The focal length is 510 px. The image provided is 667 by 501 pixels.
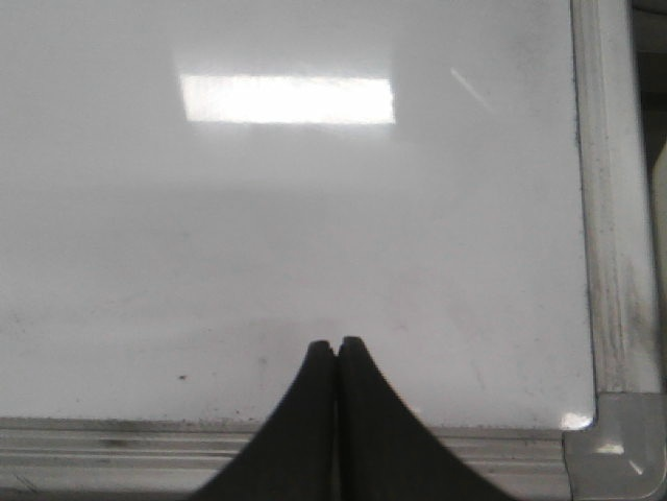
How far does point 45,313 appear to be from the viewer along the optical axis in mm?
153

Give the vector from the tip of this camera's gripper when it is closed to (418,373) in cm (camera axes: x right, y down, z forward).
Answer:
(2.4, 0.9, 3.9)

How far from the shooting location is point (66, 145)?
0.158 m

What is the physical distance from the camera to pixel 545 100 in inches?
6.77

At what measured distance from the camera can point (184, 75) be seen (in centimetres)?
16.4

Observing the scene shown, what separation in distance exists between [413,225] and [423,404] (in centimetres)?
5.5

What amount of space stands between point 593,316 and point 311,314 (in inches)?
3.43

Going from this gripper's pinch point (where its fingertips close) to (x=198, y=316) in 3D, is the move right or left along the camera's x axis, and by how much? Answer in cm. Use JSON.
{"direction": "left", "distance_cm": 4.3}

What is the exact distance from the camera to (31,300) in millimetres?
153

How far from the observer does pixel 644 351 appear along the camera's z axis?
15.4 centimetres

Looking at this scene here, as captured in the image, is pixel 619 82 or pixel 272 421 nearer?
pixel 272 421

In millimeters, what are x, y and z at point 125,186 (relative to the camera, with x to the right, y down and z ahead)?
(-65, -16, 158)

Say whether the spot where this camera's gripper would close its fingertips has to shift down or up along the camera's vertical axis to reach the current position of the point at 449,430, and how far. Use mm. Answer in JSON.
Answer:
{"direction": "down", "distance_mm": 25}

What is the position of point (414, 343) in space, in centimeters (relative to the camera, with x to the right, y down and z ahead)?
(2.4, 3.2, 15.7)

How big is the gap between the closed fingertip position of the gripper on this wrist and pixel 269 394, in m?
0.045

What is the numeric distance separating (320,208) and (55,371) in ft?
0.302

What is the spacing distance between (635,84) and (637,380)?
0.097 metres

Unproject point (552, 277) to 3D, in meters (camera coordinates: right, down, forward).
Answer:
(0.068, 0.012, 0.162)

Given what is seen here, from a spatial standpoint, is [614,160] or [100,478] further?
[614,160]

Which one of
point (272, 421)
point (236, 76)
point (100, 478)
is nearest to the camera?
point (272, 421)

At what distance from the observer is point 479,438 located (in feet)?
0.502

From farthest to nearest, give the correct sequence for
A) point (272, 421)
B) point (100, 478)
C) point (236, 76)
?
point (236, 76) > point (100, 478) > point (272, 421)

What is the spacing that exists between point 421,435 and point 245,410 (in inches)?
3.52

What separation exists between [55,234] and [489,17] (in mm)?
156

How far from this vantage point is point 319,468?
0.068 metres

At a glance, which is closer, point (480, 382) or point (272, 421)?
point (272, 421)

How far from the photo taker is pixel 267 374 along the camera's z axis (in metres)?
0.155
